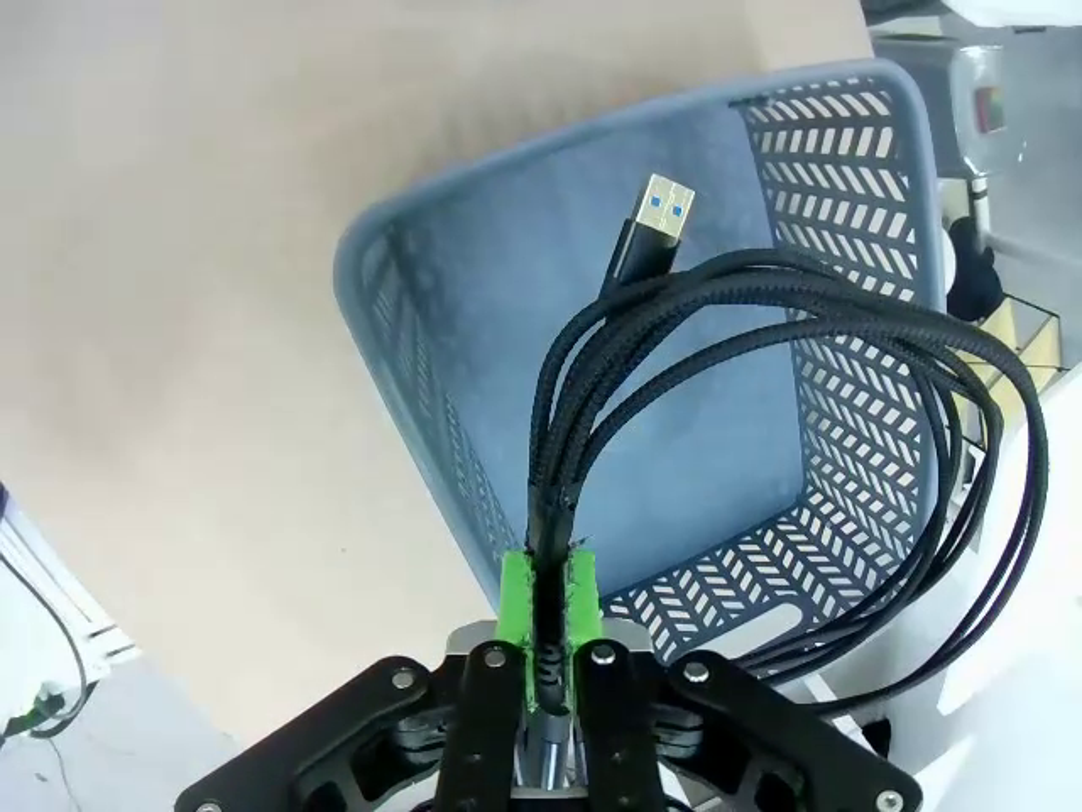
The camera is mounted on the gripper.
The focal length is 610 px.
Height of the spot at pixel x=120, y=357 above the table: 0 millimetres
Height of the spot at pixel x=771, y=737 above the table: 255 millimetres
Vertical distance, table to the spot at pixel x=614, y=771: 254 millimetres
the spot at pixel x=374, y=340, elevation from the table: 124 millimetres
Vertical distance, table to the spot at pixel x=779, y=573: 48 millimetres
